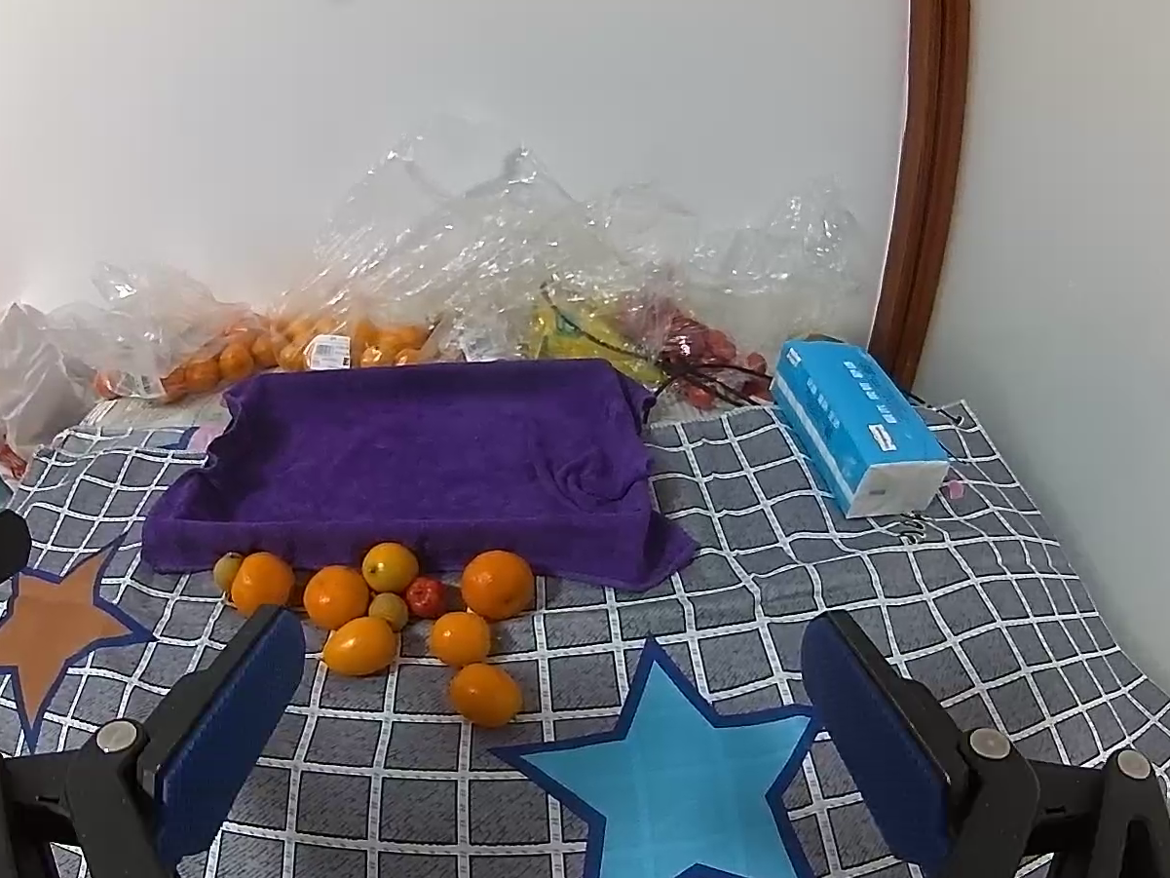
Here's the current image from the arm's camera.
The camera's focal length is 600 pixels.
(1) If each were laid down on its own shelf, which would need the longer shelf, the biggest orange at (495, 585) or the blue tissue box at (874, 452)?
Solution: The blue tissue box.
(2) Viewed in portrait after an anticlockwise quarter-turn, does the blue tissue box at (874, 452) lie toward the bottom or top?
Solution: Top.
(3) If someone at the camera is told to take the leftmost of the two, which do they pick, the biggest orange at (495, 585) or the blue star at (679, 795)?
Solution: The biggest orange.
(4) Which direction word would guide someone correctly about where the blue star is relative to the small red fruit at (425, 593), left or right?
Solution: Right.
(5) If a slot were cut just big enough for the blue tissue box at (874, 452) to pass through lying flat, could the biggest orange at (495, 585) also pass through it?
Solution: Yes.
